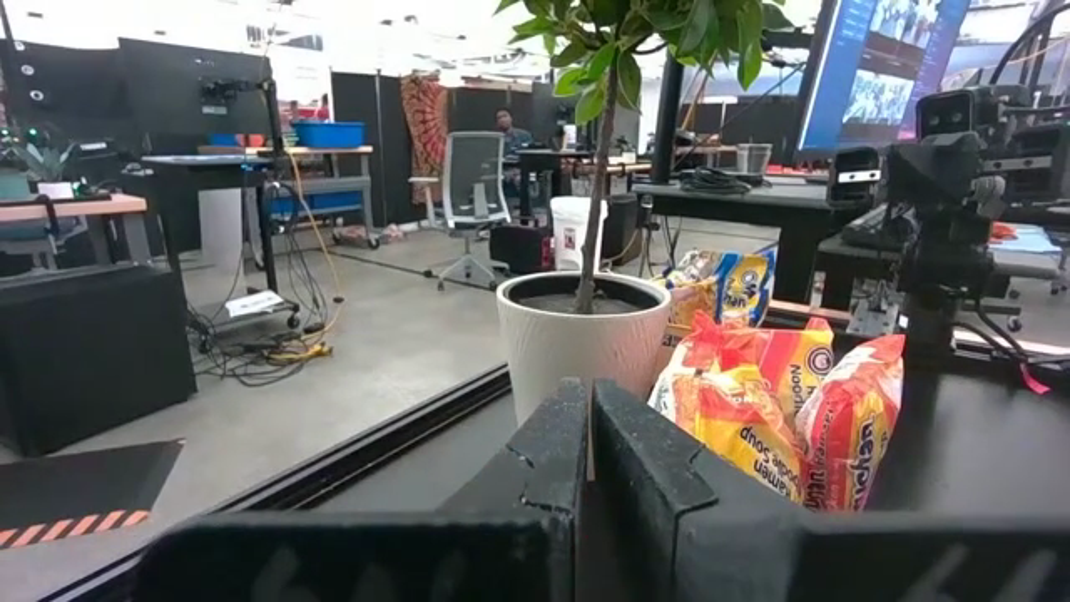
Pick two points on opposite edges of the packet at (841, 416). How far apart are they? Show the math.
Actual span ≈ 4.8 cm
Edges: (804, 403), (889, 433)
Span in pixels = √((889 − 804)² + (433 − 403)²) = 90 px
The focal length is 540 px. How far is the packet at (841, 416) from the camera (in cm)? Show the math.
Distance from the camera = focal length × actual span / span in pixels = 540 × 4.8 / 90 = 28.8 cm
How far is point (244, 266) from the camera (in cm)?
372.1
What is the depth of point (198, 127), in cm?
275.5
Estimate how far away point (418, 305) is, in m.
3.702
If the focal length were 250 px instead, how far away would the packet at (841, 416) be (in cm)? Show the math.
Distance from the camera = focal length × actual span / span in pixels = 250 × 4.8 / 90 = 13.3 cm
